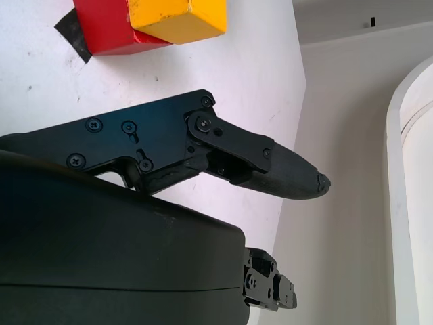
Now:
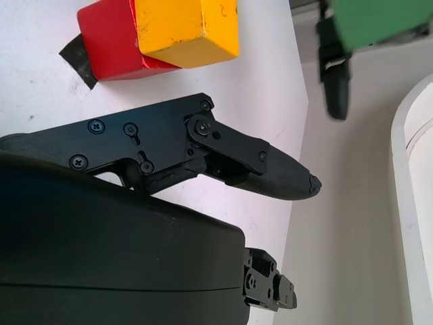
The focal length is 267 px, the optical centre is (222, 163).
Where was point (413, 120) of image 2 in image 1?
[410, 103]
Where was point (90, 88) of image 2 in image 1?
[85, 62]
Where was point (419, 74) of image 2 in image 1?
[420, 57]
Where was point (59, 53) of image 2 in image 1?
[55, 27]
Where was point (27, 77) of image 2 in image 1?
[25, 49]
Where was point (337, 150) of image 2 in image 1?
[334, 133]
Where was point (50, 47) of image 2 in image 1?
[45, 20]
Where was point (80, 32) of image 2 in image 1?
[74, 6]
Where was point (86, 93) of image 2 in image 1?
[81, 67]
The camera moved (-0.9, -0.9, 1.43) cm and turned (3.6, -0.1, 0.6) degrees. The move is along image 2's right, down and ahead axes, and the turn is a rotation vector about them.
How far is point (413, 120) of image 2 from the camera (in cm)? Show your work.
In image 1: (410, 103)
Lens distortion: small
With the camera's turn undone = (410, 103) rotated by (-3.6, 0.1, -0.6) degrees = (408, 118)
Disparity in x = 408 − 413 = -5 px, too small to triangulate
Estimated depth ≈ 95.1 cm
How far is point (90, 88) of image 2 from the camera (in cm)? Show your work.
In image 1: (85, 62)
Lens distortion: small
With the camera's turn undone = (85, 62) rotated by (-3.6, 0.1, -0.6) degrees = (88, 82)
Disparity in y = 82 − 88 = -6 px, too small to triangulate
Estimated depth ≈ 18.9 cm
